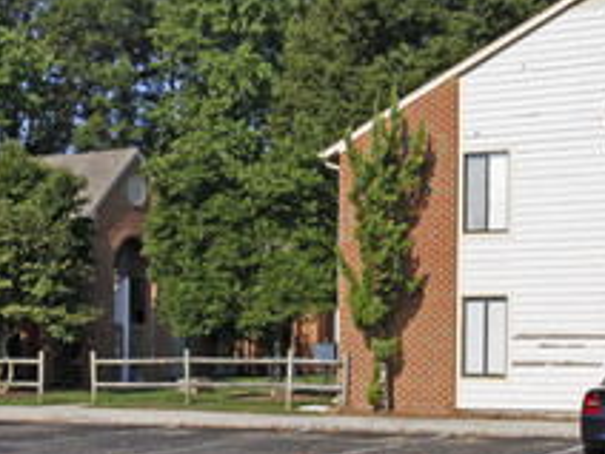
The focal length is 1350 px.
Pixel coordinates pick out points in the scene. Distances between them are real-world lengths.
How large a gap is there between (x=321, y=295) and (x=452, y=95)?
762 cm

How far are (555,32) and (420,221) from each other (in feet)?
15.2

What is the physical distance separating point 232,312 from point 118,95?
35223mm

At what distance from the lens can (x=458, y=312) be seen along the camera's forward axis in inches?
1068

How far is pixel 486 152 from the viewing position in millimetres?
26990

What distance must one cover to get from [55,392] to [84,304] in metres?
4.72

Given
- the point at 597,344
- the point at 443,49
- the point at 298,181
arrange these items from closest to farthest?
the point at 597,344 → the point at 298,181 → the point at 443,49

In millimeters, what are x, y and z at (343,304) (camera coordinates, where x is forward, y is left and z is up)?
(28154, -859, -1582)

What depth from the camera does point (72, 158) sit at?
46318 millimetres

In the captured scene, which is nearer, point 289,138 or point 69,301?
point 69,301

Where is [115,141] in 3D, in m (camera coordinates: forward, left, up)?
(67.28, 9.29, 4.28)

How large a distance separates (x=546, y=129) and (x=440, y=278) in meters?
3.64

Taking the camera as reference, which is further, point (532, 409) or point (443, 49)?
point (443, 49)

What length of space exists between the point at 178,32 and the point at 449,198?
3118cm

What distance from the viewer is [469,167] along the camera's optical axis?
27241 millimetres

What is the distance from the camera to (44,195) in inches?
1418

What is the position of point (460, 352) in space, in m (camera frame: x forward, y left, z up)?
(27.11, -3.15, -2.49)

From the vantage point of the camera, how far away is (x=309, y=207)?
34.7 metres

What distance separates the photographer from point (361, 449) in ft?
66.1

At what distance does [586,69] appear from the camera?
25.9 m

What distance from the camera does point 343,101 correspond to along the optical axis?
145 feet

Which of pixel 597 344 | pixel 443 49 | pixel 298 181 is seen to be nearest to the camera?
pixel 597 344

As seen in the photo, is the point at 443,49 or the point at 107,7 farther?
the point at 107,7
